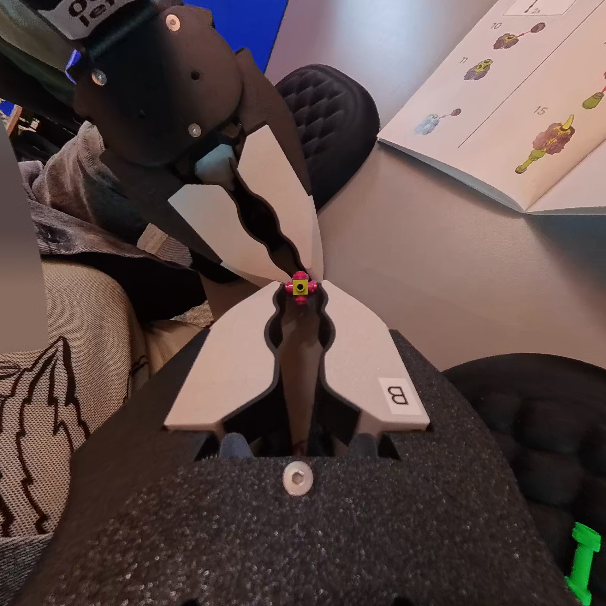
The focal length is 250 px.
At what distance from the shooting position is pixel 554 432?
0.083m

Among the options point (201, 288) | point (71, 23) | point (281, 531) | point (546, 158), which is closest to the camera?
point (281, 531)

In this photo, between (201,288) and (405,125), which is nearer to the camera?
(405,125)

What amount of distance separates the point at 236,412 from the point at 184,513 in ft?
0.075

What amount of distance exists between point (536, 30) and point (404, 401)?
19.9 cm

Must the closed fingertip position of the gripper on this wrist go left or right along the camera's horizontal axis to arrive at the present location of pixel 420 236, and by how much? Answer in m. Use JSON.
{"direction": "right", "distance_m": 0.066}

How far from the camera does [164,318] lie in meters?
0.248

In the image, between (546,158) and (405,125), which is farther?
(405,125)

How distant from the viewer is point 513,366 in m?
0.095

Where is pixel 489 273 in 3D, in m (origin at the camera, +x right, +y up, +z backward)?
(0.088, 0.014, -0.120)

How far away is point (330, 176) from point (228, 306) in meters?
0.123

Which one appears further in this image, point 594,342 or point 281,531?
point 594,342

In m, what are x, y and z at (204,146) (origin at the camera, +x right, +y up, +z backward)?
(-0.051, 0.081, -0.131)

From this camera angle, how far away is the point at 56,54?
20.35 inches

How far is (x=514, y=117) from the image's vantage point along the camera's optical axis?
4.85 inches

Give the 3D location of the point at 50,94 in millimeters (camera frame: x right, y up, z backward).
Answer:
(-706, 584, -712)

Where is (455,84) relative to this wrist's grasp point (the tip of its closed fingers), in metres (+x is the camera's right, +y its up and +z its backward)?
(0.089, 0.117, -0.001)

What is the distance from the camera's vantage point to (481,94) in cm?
13.5

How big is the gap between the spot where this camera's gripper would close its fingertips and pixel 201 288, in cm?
14.7

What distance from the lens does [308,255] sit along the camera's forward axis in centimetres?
14.7

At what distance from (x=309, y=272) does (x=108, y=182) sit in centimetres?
18.6

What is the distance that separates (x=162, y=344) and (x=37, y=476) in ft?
0.404

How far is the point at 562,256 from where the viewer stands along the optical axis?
4.23 inches

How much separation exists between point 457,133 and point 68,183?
292 mm

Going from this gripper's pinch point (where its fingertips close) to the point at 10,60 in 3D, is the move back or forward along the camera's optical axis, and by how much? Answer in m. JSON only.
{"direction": "forward", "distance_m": 0.494}

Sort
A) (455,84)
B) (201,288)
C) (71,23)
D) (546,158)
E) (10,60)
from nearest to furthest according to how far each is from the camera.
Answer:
1. (71,23)
2. (546,158)
3. (455,84)
4. (201,288)
5. (10,60)

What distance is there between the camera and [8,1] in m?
0.454
